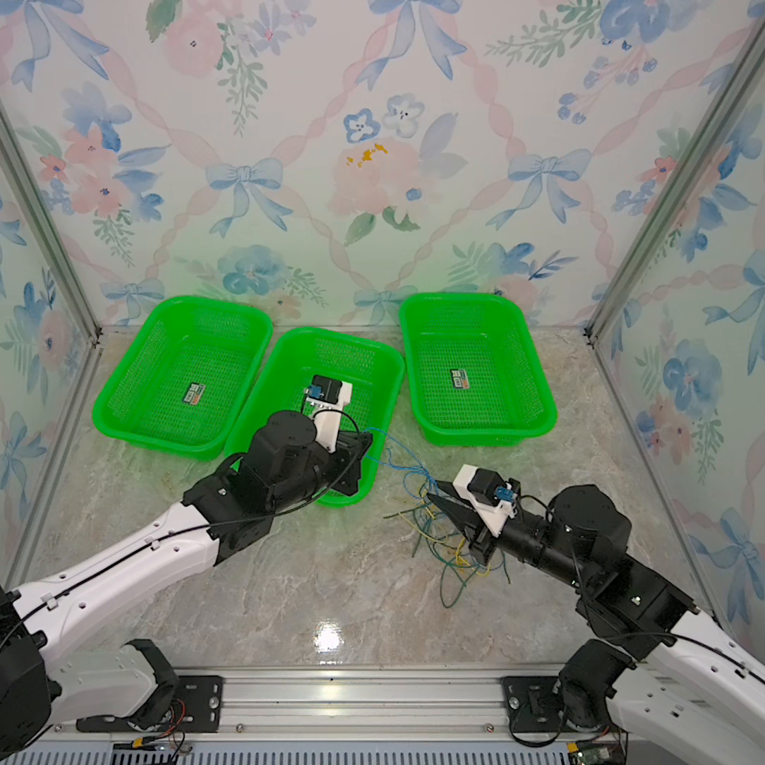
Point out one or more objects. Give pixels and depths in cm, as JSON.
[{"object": "tangled coloured cable pile", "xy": [432, 529], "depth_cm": 91.6}]
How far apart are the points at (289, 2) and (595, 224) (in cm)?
70.8
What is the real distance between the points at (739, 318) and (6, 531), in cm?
130.2
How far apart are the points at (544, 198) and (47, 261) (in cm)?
99.6
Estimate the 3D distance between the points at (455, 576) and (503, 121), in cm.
76.9
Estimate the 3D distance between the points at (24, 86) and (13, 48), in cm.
5.5
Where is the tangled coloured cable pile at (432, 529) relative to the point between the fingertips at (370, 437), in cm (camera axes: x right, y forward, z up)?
12.7, 16.8, -17.8
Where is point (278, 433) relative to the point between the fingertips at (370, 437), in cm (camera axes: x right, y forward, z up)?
-11.8, -18.6, 2.3
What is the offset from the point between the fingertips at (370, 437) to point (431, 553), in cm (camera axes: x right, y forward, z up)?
11.6, 12.7, -20.6
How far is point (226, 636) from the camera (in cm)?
81.9
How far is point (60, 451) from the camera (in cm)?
105.9
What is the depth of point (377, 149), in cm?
94.4
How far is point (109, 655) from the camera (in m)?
0.606
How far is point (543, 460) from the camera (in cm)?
101.4
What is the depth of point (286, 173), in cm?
98.4
